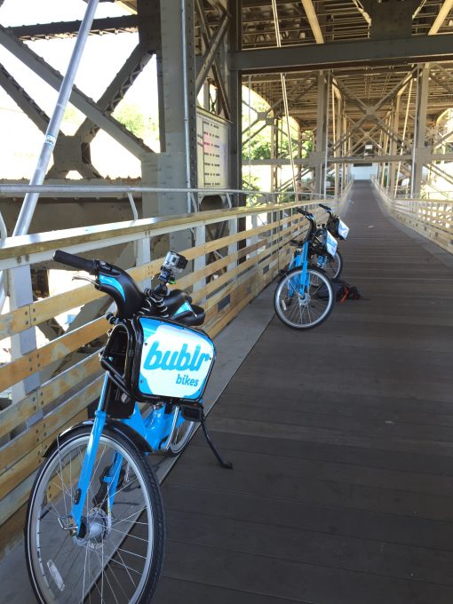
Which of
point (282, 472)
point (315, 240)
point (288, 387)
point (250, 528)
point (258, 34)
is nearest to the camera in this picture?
point (250, 528)

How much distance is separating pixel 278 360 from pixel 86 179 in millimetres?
5208

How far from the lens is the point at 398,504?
258 centimetres

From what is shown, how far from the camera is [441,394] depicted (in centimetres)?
385

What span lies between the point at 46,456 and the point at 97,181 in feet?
22.5

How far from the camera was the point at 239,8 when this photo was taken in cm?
893

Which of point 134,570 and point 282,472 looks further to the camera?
point 282,472

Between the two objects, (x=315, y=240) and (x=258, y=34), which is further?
(x=258, y=34)

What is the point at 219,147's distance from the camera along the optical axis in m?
8.84

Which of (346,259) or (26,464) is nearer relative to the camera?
(26,464)

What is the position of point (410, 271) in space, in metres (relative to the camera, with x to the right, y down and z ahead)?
(3.31, -0.55, 9.33)

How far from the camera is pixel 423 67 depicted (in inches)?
979

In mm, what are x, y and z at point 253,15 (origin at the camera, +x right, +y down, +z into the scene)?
(817, -8634, 15664)

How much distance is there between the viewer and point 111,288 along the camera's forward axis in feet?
5.92

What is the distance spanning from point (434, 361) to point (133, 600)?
3567 mm

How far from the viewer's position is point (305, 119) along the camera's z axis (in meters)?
48.5

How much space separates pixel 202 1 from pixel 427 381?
765 cm

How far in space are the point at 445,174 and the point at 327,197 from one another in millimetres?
8259

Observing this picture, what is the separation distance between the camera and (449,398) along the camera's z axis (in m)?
3.79

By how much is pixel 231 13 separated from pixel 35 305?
27.4 ft

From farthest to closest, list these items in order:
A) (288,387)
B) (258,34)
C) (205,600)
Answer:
(258,34)
(288,387)
(205,600)

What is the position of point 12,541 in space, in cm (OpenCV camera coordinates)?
(-95, 107, 232)

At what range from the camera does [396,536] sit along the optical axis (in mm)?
2354
